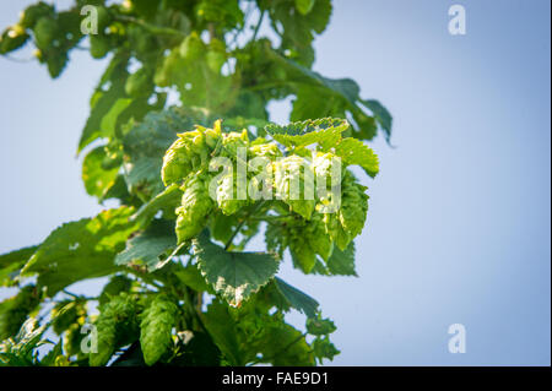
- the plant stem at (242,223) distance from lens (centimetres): 40.9
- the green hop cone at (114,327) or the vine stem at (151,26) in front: green hop cone
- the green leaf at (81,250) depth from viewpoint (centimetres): 47.6
